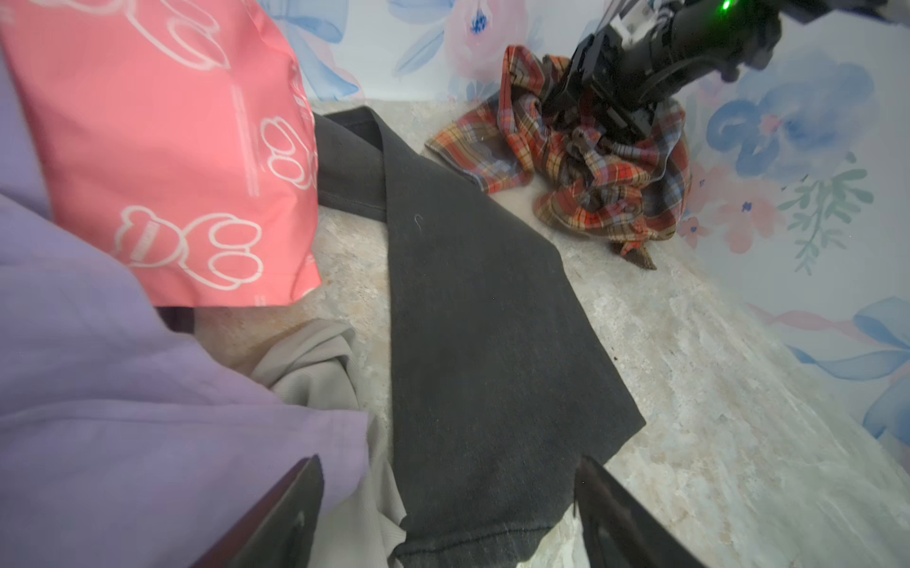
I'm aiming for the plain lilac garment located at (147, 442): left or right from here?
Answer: It's left for the plain lilac garment located at (147, 442).
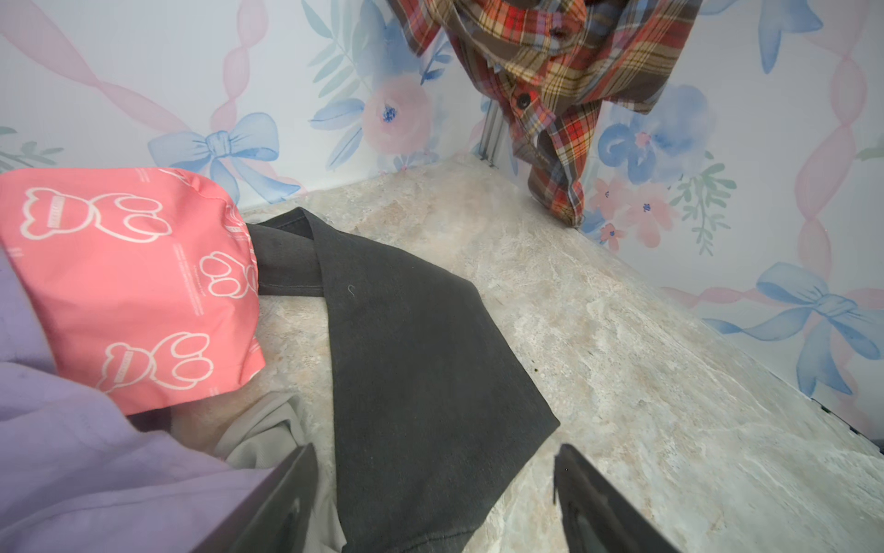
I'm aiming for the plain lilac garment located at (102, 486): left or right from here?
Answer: It's left for the plain lilac garment located at (102, 486).
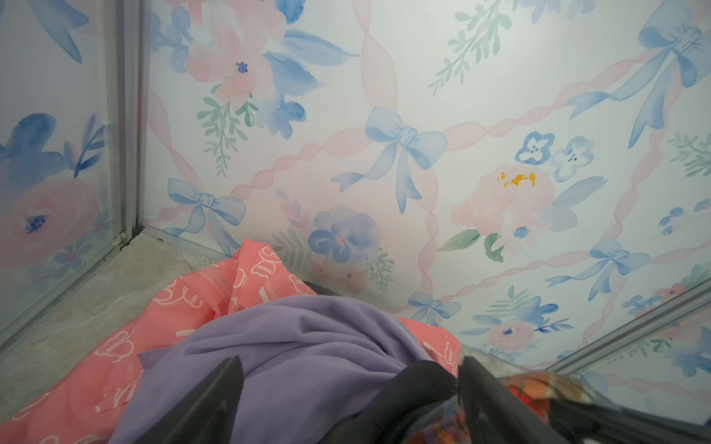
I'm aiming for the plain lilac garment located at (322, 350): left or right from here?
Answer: It's left for the plain lilac garment.
